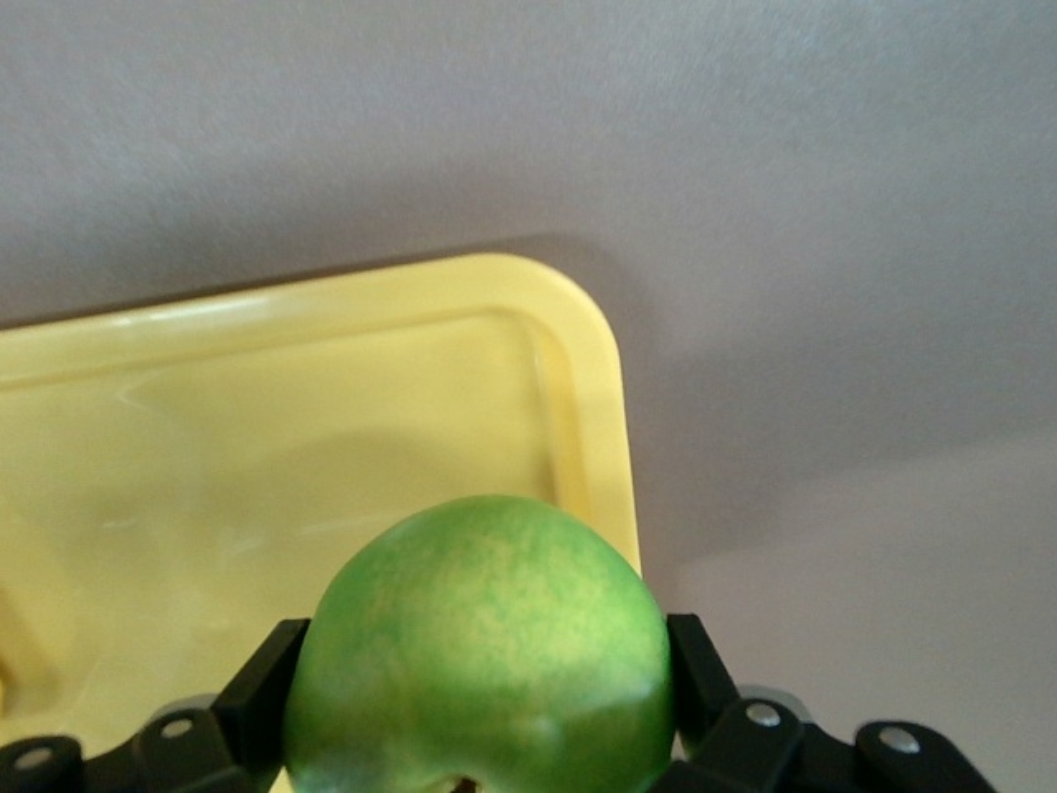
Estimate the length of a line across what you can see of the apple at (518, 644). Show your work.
True size ≈ 7.3 cm
Edges: (303, 644), (669, 644)
Size in the image = 669 - 303 = 366 px
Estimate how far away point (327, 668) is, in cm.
11.6
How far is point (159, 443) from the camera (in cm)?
21.7
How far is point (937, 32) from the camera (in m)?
0.178
